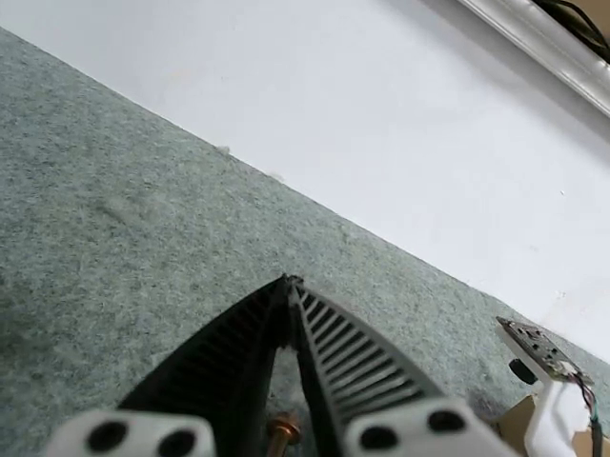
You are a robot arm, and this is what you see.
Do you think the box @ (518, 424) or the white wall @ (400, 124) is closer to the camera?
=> the box
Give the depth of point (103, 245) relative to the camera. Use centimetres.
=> 27.5 cm
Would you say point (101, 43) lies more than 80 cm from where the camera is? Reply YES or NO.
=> NO
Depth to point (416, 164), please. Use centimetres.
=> 46.3 cm
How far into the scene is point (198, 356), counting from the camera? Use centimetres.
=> 9.7 cm
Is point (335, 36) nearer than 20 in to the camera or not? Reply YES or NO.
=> YES
